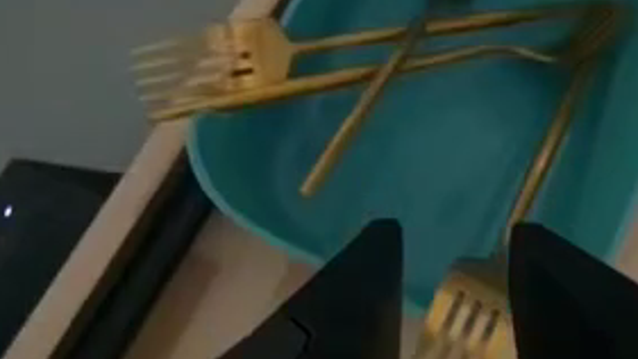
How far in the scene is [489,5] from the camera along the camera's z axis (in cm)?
33.2

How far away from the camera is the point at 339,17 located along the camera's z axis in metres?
0.32

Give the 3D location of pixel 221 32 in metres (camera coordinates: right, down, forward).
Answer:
(-0.035, -0.054, 0.274)

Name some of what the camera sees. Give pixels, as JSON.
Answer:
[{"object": "gold fork", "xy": [446, 355]}]

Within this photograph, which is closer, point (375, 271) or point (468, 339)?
point (375, 271)

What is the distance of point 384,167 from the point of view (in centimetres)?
31.8

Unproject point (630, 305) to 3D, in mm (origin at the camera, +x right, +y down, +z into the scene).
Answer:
(32, 13, 74)

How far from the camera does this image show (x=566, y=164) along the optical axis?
1.014 feet

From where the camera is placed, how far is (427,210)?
31.3 centimetres

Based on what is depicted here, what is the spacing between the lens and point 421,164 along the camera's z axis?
0.32m

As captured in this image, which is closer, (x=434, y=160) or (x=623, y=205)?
(x=623, y=205)

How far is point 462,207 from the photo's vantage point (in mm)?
312

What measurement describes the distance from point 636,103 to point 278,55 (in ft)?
0.46

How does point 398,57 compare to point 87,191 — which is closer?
point 398,57

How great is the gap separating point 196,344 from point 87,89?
1.01 metres

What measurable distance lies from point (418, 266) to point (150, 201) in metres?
0.11

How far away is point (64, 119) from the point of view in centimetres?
123.4

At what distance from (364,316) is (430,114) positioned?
256mm
